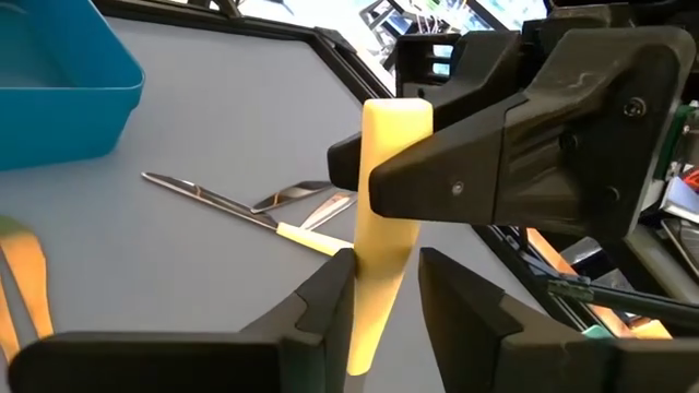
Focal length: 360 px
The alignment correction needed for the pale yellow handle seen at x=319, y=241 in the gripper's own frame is 3.9 cm left and 8.2 cm down.
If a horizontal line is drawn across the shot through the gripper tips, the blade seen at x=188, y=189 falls above it.
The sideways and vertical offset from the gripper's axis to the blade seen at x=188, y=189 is 14.0 cm left and 3.1 cm down.
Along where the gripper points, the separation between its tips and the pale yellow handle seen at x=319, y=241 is 17.6 cm.
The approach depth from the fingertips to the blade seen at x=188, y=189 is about 16.6 cm.
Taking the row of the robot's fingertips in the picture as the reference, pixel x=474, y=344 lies below it.
